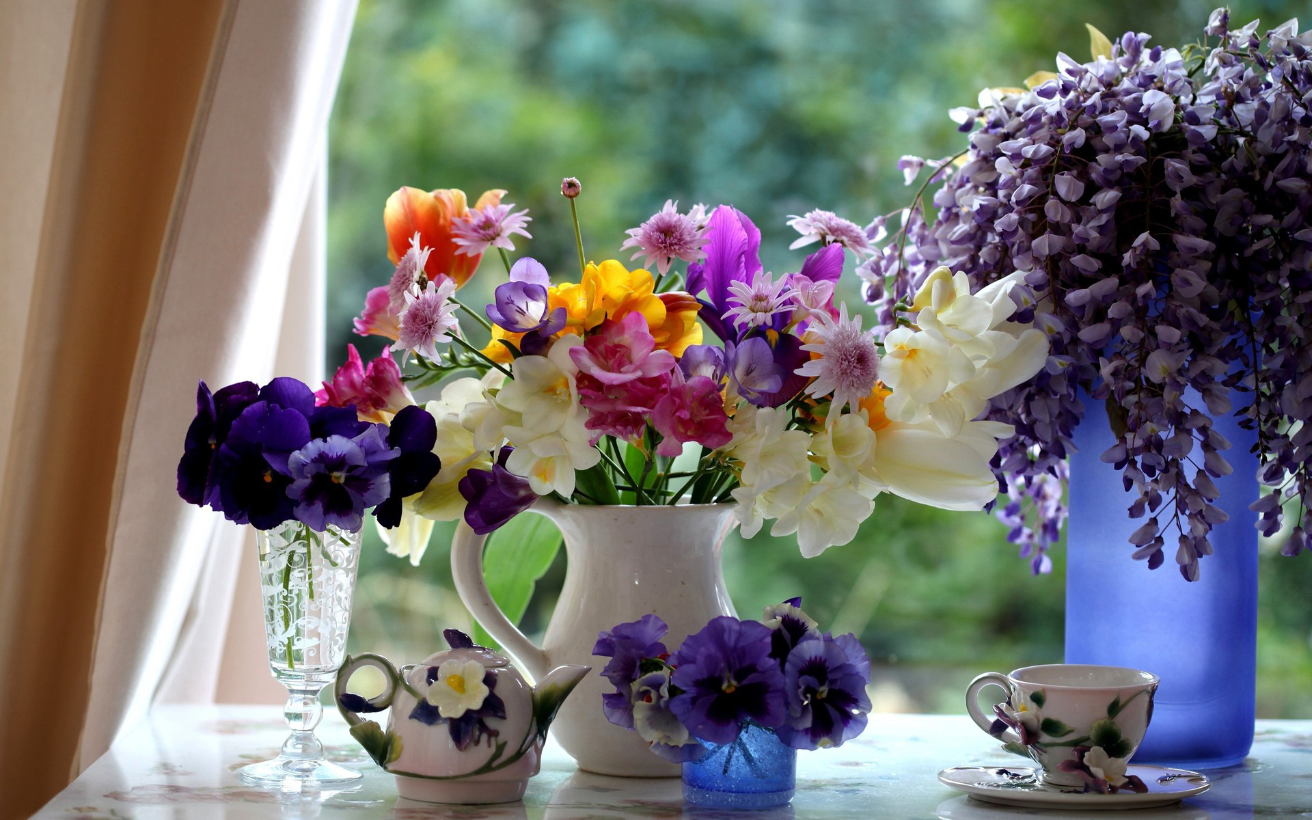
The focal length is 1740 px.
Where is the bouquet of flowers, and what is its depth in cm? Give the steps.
Position in the image: (677, 383)
Edge pixels: (352, 352), (1034, 373)
Size in the image = √((1034 − 352)² + (373 − 352)²) = 682 px
Real size ≈ 32.7 cm
Distance = focal length × real size ÷ size in the image = 1740 × 32.7 ÷ 682 = 83.4 cm
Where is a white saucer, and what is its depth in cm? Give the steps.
Position in the image: (1072, 798)
Edge pixels: (938, 777), (1209, 787)
Size in the image = √((1209 − 938)² + (787 − 777)²) = 271 px
Real size ≈ 13.3 cm
Distance = focal length × real size ÷ size in the image = 1740 × 13.3 ÷ 271 = 85.4 cm
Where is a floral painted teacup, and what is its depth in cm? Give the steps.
Position in the image: (1071, 721)
Edge pixels: (966, 698), (1143, 735)
Size in the image = √((1143 − 966)² + (735 − 698)²) = 181 px
Real size ≈ 8.7 cm
Distance = focal length × real size ÷ size in the image = 1740 × 8.7 ÷ 181 = 83.6 cm
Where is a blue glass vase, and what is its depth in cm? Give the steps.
Position in the image: (1168, 604)
Edge pixels: (1099, 402), (1215, 767)
Size in the image = √((1215 − 1099)² + (767 − 402)²) = 383 px
Real size ≈ 20.7 cm
Distance = focal length × real size ÷ size in the image = 1740 × 20.7 ÷ 383 = 94.0 cm
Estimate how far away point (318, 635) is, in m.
0.875
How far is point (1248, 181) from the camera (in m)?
0.893
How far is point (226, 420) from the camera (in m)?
0.829
